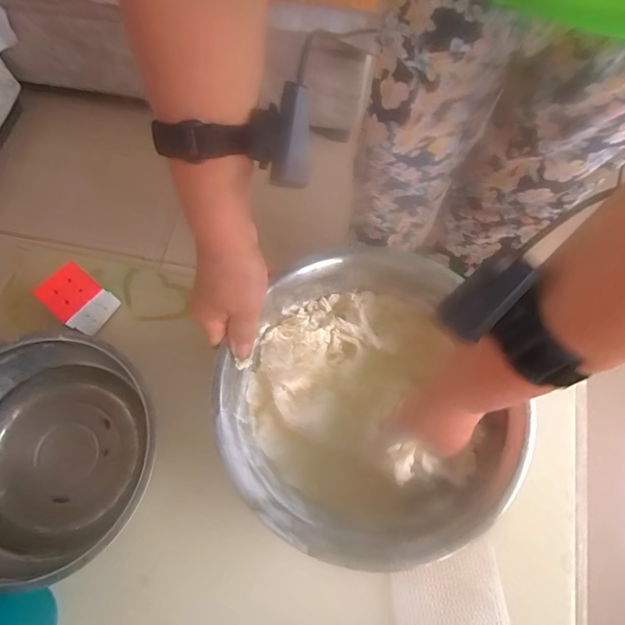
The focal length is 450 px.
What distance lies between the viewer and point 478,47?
1.576 ft

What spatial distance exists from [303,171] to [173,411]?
0.34m

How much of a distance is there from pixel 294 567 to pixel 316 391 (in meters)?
0.20

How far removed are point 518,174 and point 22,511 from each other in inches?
27.81

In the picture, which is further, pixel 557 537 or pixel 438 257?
pixel 438 257

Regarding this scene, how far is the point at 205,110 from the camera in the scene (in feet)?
0.97

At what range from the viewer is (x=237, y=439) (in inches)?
15.42

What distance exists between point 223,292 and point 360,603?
1.108 feet

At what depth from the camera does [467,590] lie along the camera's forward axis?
1.446ft

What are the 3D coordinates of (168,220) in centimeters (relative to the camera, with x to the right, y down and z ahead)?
(-35.3, -22.7, 109.3)

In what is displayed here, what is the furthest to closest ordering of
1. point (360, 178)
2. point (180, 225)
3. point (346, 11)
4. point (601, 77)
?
point (180, 225) > point (346, 11) > point (360, 178) > point (601, 77)

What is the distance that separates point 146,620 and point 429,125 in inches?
25.35

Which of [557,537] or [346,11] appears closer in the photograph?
[557,537]

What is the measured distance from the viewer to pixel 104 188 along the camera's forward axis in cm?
108.9

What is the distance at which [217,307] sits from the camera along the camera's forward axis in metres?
0.38

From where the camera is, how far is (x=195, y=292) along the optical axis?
0.38 m

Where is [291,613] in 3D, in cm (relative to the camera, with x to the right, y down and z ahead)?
(-2.1, 30.8, 45.6)

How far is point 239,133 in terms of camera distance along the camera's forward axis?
308 mm

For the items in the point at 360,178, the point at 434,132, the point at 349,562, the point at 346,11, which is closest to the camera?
the point at 349,562

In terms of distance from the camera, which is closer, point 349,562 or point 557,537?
point 349,562

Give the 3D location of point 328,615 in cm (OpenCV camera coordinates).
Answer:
(1.6, 30.4, 44.8)

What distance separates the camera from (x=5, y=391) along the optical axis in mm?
472

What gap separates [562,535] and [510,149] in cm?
46.0
